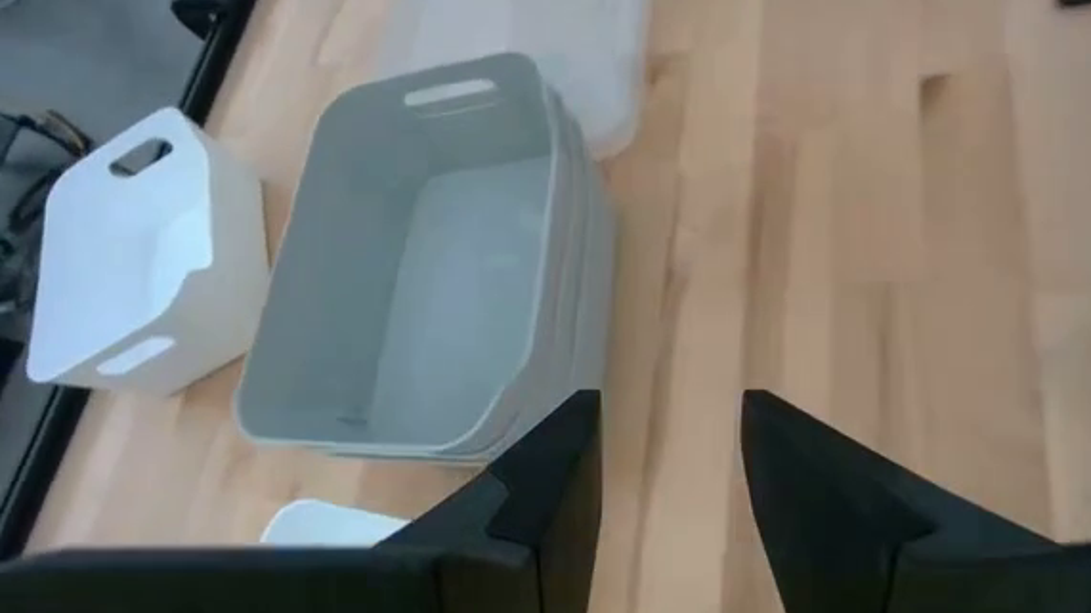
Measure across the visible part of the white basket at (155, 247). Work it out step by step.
Actual size ≈ 21.9 cm
Opposite edges: (139, 389), (173, 109)
Size in pixels = √((173 − 139)² + (389 − 109)²) = 282 px
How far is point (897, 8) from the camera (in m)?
0.385
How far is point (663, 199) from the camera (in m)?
0.394
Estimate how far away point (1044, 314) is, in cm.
30.0
